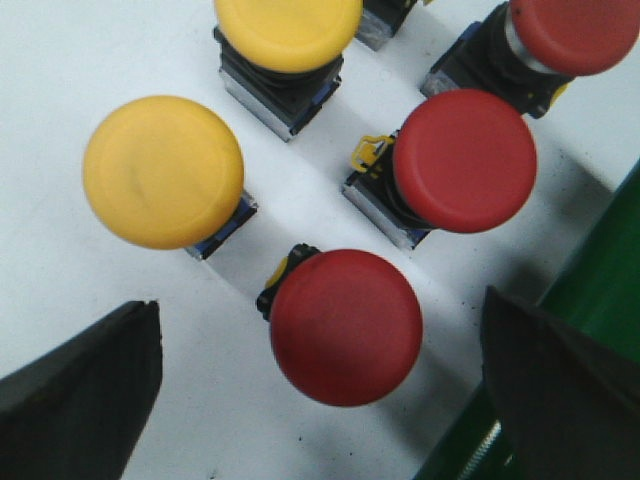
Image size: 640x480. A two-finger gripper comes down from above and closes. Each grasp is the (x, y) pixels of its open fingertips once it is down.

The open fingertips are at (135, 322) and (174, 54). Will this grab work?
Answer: Yes

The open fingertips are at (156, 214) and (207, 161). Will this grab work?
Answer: No

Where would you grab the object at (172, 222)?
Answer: [[105, 262], [253, 117]]

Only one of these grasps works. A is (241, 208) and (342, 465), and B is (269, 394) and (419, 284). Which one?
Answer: B

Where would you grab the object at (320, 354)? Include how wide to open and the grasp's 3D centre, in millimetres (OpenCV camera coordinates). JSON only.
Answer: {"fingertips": [[232, 334], [425, 296]], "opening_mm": 60, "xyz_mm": [3, 30, 149]}

